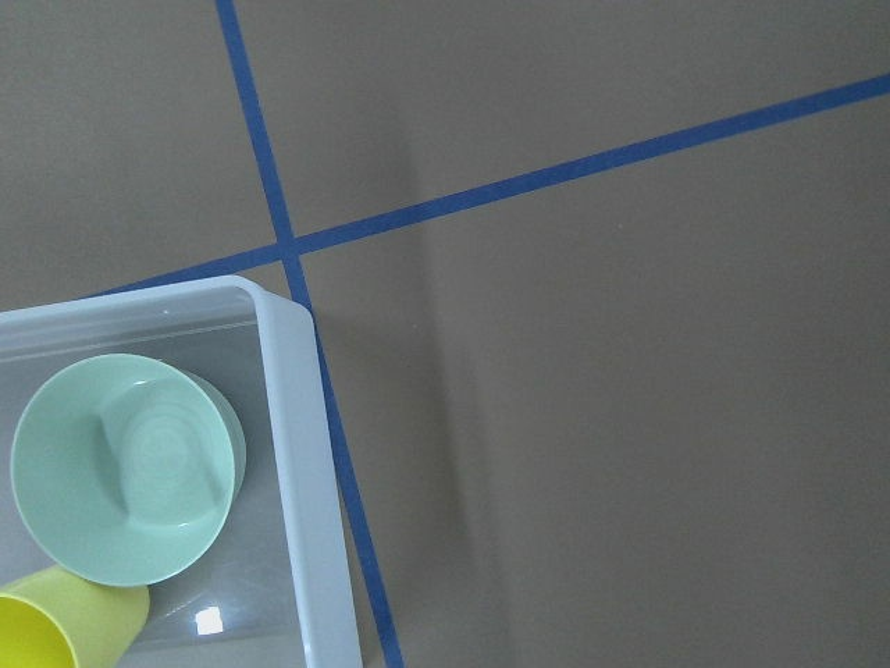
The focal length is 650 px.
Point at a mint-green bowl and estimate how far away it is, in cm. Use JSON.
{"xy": [123, 468], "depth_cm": 37.5}
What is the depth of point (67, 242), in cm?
37.5
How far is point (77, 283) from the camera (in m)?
0.38
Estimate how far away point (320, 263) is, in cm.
36.5
